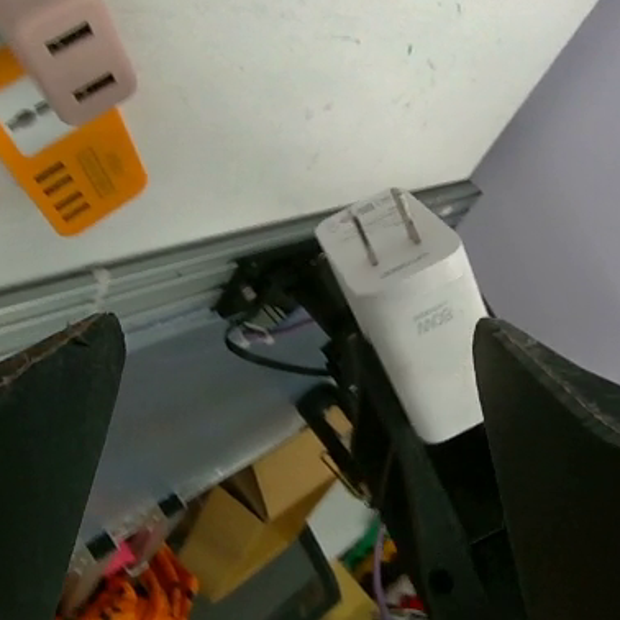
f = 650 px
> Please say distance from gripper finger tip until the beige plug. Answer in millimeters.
103 mm
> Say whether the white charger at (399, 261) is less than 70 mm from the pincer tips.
yes
